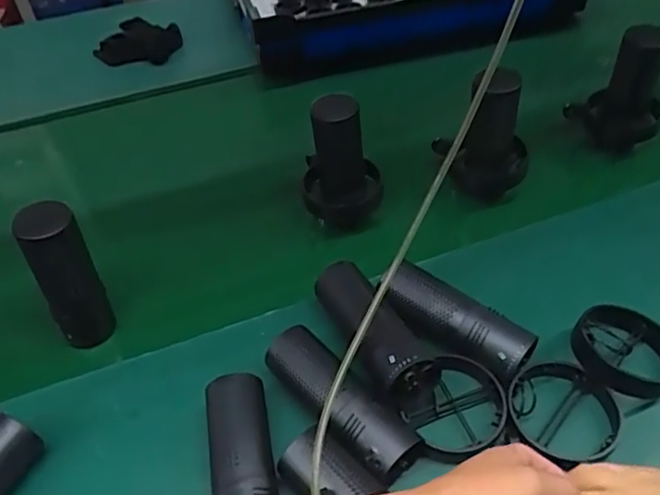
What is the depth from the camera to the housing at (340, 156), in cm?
70.1
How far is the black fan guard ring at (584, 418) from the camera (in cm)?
54.6
